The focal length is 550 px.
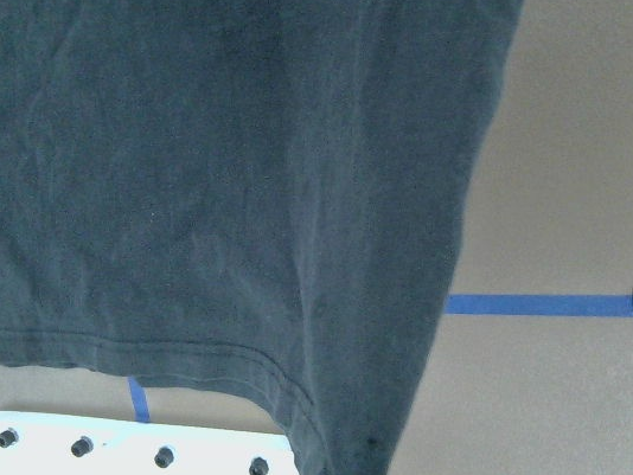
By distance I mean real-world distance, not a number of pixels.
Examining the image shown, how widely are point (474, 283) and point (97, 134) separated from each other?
206mm

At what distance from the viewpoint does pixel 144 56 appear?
272mm

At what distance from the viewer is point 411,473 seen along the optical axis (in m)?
0.285

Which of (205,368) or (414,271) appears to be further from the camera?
(205,368)

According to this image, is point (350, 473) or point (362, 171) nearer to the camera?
point (350, 473)

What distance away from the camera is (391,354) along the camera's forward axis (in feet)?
0.572

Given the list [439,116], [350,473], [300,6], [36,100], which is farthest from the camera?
[36,100]

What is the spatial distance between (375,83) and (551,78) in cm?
7.4

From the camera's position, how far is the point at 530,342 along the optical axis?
253 millimetres

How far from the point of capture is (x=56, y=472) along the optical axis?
34.4 centimetres

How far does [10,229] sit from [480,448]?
0.287m

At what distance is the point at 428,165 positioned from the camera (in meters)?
0.209

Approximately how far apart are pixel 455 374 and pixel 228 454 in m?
0.136

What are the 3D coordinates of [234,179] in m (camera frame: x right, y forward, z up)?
(-0.041, 0.274, 0.029)

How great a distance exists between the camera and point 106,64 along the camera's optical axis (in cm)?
27.8

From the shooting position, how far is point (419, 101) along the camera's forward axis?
0.705ft

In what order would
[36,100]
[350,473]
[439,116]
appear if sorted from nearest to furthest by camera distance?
[350,473], [439,116], [36,100]

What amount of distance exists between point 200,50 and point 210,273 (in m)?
0.111

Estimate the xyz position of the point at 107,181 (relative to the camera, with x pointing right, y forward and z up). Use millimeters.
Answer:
(-113, 293, 30)

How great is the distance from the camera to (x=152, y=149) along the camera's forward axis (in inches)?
11.11

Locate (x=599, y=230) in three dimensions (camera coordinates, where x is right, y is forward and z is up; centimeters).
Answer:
(12.0, 23.5, 0.3)

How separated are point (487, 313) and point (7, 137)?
0.273 m
